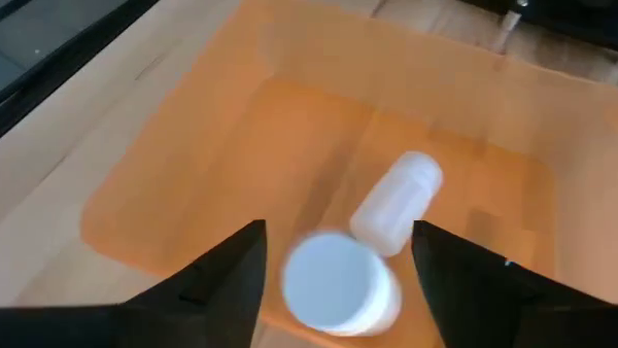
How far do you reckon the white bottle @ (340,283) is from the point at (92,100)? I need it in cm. approx 23.9 centimeters
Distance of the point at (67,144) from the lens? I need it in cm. Roughly 23.2 centimeters from the viewpoint.
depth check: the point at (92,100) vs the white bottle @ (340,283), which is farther The point at (92,100).
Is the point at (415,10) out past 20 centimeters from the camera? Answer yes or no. yes
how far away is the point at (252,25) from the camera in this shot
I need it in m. The point at (252,25) sits about 0.217 meters away.
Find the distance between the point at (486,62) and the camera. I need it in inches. It's roughly 8.3 inches from the lens.
